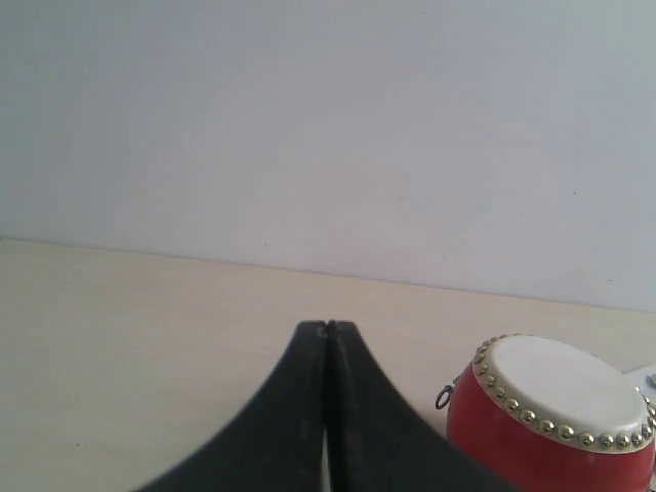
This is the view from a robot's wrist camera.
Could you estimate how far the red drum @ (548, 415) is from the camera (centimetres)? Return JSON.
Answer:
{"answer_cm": 31.0}
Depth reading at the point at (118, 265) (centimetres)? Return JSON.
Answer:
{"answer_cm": 64.3}
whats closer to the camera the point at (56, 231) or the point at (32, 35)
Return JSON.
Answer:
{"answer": "point at (32, 35)"}
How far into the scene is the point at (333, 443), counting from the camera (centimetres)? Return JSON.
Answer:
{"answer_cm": 9.3}
